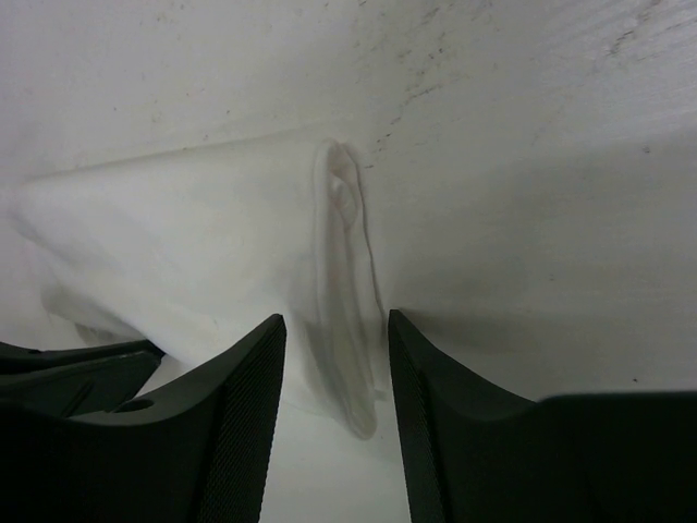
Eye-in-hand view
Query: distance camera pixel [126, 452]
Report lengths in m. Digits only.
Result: 0.05
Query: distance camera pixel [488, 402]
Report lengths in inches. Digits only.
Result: 3
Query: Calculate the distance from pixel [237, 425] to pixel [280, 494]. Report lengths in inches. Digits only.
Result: 7
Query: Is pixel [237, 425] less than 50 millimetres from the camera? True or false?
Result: False.
